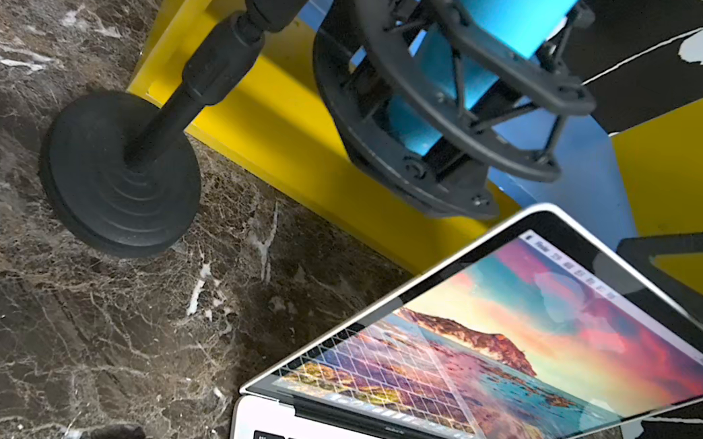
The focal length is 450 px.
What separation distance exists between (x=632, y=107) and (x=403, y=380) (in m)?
0.633

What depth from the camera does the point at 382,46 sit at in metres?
0.138

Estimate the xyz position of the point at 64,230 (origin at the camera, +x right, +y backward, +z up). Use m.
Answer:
(-0.172, -0.240, -0.006)

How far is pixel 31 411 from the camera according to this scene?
0.200 m

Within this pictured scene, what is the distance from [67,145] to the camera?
0.785 feet

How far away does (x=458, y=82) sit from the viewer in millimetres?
141

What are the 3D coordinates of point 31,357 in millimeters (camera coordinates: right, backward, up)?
(-169, -207, -69)

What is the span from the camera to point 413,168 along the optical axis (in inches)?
6.23

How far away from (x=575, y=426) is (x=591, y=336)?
0.428 feet

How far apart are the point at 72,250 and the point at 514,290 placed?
0.237 m

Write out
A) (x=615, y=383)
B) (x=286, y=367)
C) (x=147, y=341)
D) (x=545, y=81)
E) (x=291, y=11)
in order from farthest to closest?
(x=615, y=383), (x=286, y=367), (x=147, y=341), (x=291, y=11), (x=545, y=81)

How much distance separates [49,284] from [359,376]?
0.650 ft

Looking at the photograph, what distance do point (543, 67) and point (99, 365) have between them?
0.245m

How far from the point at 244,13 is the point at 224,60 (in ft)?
0.067

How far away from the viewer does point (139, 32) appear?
32.9 centimetres

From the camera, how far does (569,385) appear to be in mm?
312

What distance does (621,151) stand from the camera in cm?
60.0

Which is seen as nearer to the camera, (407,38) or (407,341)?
(407,38)

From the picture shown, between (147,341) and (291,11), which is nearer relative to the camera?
(291,11)

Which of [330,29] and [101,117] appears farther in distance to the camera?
[101,117]

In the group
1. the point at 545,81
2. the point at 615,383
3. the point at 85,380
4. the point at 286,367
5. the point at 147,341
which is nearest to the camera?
the point at 545,81

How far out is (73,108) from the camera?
9.85 inches

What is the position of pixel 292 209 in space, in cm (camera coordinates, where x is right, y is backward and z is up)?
(-5.4, -39.4, 0.8)
